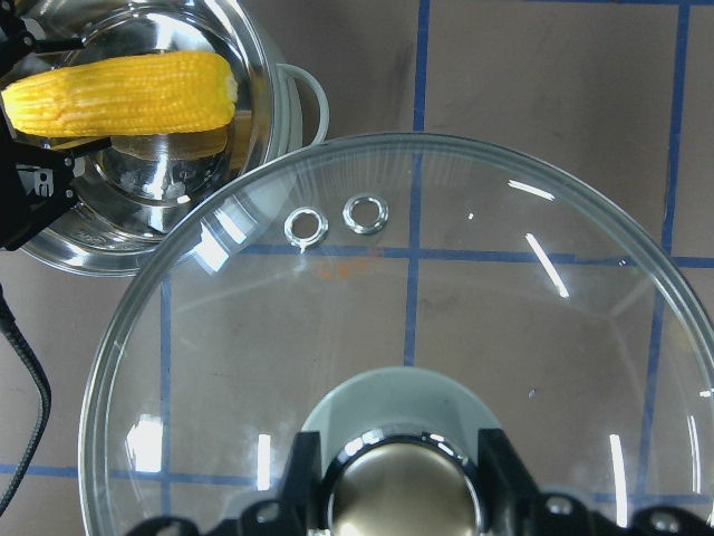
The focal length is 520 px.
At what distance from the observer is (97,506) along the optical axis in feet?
0.645

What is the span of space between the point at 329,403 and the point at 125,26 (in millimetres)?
390

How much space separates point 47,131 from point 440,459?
0.370m

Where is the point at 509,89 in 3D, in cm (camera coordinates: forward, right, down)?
(47.6, 13.4, -16.1)

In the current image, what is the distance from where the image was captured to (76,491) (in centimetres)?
53.3

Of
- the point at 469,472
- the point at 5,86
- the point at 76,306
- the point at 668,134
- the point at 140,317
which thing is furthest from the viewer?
the point at 76,306

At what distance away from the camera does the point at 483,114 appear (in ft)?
1.571

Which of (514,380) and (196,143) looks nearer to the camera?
(196,143)

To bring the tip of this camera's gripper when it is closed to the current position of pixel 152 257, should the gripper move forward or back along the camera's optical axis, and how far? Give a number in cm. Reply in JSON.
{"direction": "forward", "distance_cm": 5.1}

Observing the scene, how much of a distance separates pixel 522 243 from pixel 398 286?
118 millimetres

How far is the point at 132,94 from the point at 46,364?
315 mm

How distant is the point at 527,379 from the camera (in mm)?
495

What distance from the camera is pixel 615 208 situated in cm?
19.4

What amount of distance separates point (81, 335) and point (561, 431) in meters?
0.483

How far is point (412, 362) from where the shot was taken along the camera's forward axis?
1.614 feet

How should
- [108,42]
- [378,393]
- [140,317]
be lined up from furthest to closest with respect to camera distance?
[108,42]
[140,317]
[378,393]

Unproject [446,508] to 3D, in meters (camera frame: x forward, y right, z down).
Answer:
(0.131, 0.021, 0.062)

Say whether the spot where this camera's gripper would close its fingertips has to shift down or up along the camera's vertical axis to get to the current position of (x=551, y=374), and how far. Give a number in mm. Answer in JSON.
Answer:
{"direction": "down", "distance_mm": 44}

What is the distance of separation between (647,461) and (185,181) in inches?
19.09

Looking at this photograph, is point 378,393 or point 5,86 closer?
point 378,393

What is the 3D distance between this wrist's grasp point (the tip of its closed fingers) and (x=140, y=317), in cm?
12.0

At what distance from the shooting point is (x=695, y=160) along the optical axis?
1.561 feet

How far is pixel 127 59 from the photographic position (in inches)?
14.31

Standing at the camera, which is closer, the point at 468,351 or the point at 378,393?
the point at 378,393

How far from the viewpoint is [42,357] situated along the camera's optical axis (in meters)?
0.520

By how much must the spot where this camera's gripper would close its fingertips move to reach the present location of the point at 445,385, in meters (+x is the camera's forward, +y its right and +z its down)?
(0.000, 0.015, -0.022)

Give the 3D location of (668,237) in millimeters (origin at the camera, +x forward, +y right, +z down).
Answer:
(485, 288, -26)
